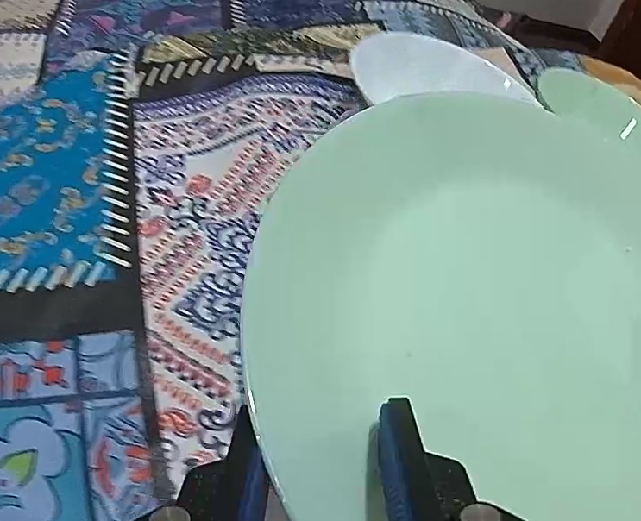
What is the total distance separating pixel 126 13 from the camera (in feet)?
1.666

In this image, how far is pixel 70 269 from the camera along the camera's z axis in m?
0.242

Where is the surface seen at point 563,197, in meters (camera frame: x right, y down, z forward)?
(0.089, -0.024, 0.179)

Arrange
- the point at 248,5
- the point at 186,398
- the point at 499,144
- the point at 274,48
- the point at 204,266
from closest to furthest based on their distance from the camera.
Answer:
the point at 499,144 < the point at 186,398 < the point at 204,266 < the point at 274,48 < the point at 248,5

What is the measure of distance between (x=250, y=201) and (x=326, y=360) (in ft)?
0.579

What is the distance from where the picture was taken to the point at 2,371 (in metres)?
0.202

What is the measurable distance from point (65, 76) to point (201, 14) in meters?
0.251

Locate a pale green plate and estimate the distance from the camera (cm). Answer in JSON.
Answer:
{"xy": [499, 314], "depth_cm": 15.1}

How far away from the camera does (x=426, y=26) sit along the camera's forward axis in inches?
21.03

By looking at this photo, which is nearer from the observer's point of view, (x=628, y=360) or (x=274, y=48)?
(x=628, y=360)

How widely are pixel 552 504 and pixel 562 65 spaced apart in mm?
458

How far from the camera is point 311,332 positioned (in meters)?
0.124

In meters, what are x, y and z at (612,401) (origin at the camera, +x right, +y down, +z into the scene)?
(0.090, 0.043, 0.142)

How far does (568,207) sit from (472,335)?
7.2 cm

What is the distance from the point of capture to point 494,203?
17.2 cm

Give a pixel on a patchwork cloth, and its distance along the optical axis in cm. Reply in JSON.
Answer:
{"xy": [0, 211], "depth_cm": 25.2}

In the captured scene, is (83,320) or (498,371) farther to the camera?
(83,320)

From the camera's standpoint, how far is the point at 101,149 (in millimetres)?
298

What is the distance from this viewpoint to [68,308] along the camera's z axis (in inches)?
9.01
